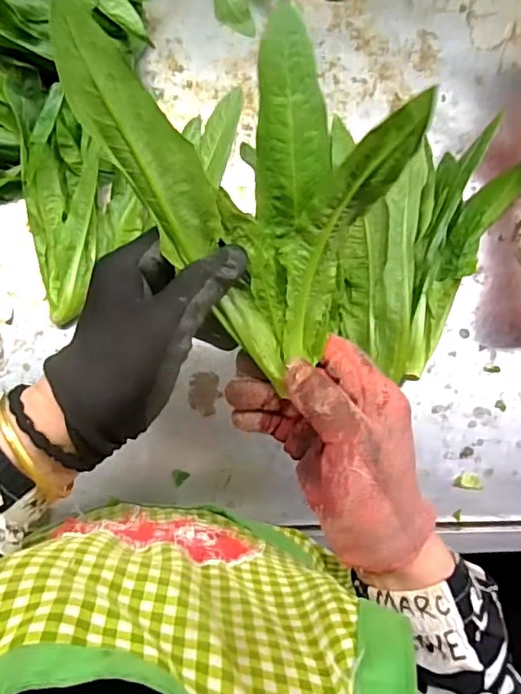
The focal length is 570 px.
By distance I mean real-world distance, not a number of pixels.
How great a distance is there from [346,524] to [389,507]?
27 mm

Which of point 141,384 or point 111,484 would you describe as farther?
point 111,484

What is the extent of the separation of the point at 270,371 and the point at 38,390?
0.127 metres

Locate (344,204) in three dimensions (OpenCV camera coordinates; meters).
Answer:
(0.044, -0.075, 0.302)

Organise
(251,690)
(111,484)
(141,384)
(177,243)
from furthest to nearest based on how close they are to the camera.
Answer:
(111,484) → (177,243) → (141,384) → (251,690)

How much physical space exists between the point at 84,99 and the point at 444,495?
1.406ft

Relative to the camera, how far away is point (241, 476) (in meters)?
0.481

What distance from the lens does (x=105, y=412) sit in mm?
271

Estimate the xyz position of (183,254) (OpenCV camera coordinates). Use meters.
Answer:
(-0.042, -0.050, 0.306)

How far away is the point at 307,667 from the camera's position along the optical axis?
0.227 m

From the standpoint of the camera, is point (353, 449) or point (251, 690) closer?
point (251, 690)

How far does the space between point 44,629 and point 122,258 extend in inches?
7.09

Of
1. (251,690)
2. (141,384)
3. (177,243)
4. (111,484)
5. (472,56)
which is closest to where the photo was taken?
(251,690)

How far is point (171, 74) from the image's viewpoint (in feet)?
1.603

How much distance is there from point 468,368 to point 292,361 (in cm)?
25.1

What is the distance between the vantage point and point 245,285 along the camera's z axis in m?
0.321

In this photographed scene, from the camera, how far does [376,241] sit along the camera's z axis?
0.458 metres

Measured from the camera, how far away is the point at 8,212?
473 mm

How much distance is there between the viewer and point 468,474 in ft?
1.661

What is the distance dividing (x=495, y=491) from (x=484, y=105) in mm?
350

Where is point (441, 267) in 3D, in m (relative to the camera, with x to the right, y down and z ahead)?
(0.154, -0.068, 0.491)

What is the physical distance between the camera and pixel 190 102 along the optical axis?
1.611ft

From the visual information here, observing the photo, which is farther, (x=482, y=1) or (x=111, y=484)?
(x=482, y=1)
